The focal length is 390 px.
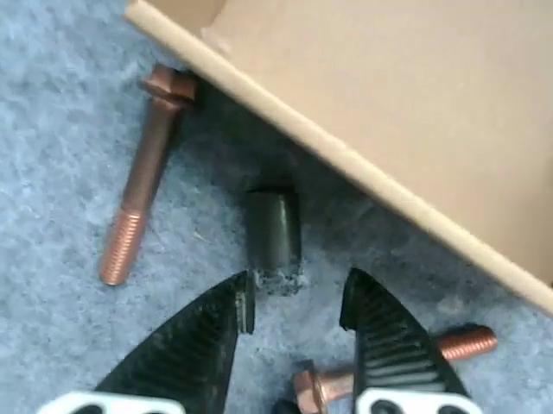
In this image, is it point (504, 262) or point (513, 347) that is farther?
point (513, 347)

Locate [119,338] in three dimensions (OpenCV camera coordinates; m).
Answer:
(-0.061, 0.048, 0.143)

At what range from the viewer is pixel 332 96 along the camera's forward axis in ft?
0.421

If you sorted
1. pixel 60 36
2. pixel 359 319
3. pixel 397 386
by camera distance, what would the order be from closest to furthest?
pixel 397 386, pixel 359 319, pixel 60 36

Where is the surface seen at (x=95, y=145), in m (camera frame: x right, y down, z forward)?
(-0.064, -0.021, 0.132)

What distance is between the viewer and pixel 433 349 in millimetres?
93

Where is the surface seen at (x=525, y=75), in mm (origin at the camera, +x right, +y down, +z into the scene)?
(79, -44, 129)

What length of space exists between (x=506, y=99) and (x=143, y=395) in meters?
0.135

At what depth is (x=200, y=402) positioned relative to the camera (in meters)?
0.078

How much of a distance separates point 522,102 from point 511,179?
26 mm

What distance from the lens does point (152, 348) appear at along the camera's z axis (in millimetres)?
90

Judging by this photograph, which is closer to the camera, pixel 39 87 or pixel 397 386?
pixel 397 386

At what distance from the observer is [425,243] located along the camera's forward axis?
0.139 meters

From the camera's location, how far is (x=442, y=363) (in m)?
0.089

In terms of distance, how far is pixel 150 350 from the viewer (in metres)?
0.088

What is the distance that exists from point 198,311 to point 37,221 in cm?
7.4

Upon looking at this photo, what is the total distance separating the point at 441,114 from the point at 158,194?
0.326ft

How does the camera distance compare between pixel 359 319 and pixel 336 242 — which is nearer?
pixel 359 319

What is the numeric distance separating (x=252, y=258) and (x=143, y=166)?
0.046 meters

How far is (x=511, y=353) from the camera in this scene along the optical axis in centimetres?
14.6

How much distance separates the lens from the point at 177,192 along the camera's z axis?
135 millimetres

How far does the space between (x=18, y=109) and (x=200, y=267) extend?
8.0cm

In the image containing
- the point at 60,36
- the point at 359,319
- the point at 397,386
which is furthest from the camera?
the point at 60,36
